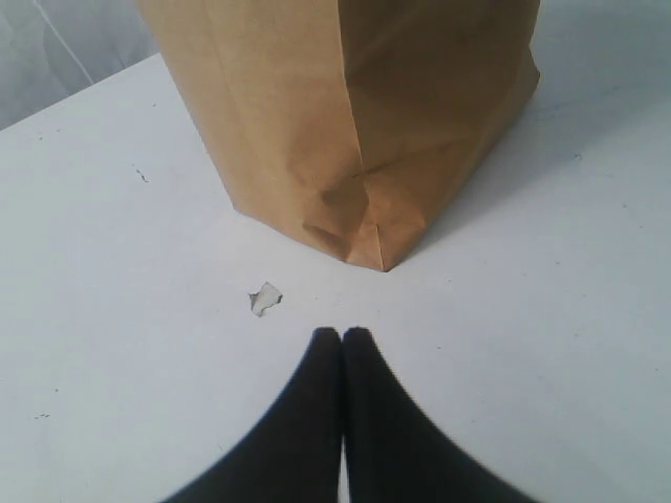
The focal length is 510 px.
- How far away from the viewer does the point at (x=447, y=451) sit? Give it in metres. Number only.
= 0.071
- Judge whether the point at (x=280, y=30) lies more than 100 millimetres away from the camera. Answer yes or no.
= yes
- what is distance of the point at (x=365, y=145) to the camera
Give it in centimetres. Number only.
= 24.5
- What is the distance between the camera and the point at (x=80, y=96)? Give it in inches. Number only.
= 25.1
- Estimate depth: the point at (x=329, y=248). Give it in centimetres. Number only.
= 32.2
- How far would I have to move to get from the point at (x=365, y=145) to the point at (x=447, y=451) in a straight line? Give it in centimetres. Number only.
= 18.8
